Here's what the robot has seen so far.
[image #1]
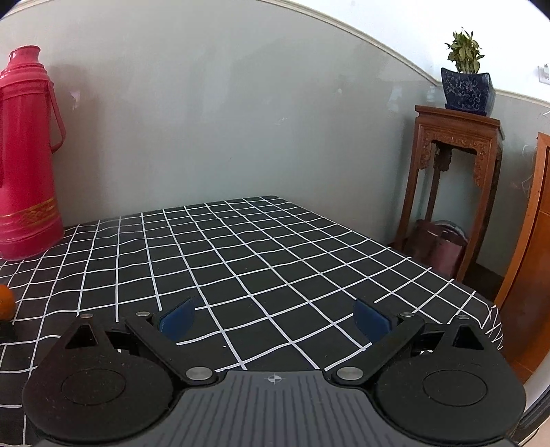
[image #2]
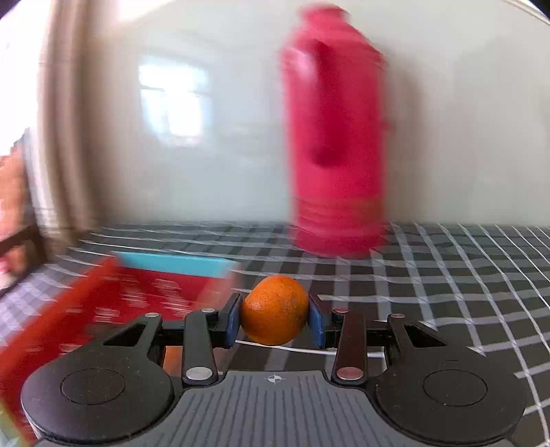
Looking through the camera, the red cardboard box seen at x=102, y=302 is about 9.6 inches away.
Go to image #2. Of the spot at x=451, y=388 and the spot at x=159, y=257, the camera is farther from the spot at x=159, y=257.
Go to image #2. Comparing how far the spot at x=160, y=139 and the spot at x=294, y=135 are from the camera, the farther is the spot at x=160, y=139.
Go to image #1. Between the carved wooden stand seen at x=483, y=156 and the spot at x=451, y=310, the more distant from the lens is the carved wooden stand seen at x=483, y=156.
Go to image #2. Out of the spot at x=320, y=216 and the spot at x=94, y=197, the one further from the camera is the spot at x=94, y=197.
